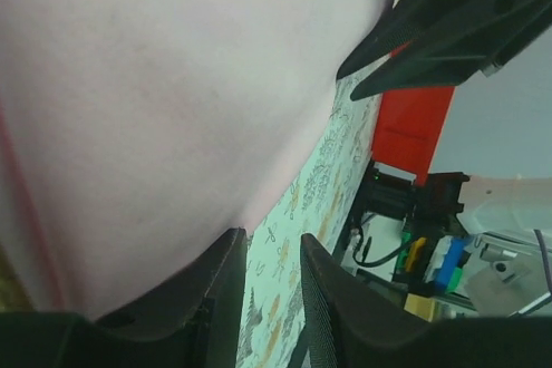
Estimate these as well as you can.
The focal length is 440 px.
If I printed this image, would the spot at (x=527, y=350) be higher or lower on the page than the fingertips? lower
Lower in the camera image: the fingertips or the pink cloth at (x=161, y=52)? the fingertips
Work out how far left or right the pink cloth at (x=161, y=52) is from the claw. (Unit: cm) 2.0 left
